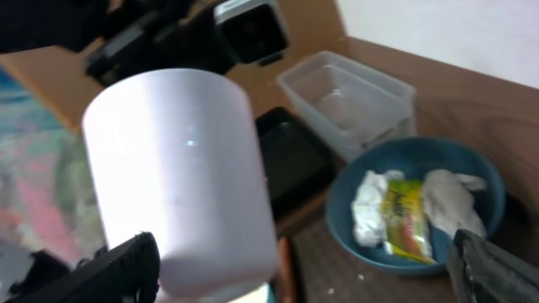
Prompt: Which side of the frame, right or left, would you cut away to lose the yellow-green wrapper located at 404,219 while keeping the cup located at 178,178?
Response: right

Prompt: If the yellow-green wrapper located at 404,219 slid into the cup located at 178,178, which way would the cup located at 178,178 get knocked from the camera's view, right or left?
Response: left

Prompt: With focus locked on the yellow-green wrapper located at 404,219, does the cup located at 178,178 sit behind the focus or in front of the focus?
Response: in front of the focus

